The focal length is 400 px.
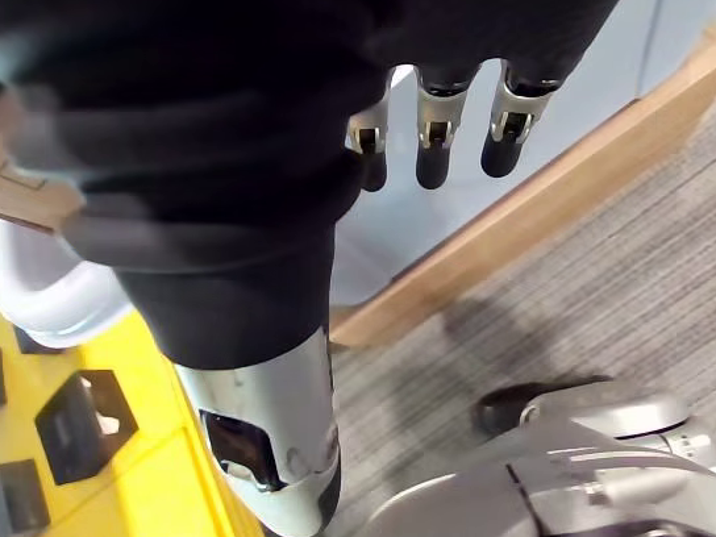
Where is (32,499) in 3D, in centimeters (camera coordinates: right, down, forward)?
(-45.9, 32.6, 57.1)

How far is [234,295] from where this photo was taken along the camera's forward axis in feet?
0.203

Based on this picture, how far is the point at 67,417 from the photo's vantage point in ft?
1.696

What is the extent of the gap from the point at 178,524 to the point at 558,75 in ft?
1.928

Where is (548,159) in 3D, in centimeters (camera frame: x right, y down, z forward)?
(20.0, -11.4, 41.9)

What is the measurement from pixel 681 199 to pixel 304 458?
652mm

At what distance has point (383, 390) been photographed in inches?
25.39

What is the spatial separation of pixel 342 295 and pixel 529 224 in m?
0.269

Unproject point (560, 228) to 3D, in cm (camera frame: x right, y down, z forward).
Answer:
(29.9, -5.9, 58.8)

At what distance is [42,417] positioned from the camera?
21.19 inches

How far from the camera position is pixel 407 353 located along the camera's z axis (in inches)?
25.28

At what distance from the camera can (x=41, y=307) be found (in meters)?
0.196

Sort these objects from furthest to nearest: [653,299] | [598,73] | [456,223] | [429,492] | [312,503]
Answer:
[653,299] > [456,223] > [598,73] > [429,492] > [312,503]

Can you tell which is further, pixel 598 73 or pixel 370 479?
pixel 370 479

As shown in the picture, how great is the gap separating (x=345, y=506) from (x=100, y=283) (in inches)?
23.06

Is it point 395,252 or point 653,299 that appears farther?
point 653,299

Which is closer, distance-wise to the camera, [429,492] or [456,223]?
[429,492]

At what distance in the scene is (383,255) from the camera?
381 mm

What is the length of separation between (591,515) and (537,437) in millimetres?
168

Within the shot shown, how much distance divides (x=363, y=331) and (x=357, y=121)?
0.443 metres

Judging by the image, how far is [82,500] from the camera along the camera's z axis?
0.545 metres

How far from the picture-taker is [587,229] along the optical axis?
0.577 m

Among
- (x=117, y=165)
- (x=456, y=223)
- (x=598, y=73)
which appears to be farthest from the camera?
(x=456, y=223)
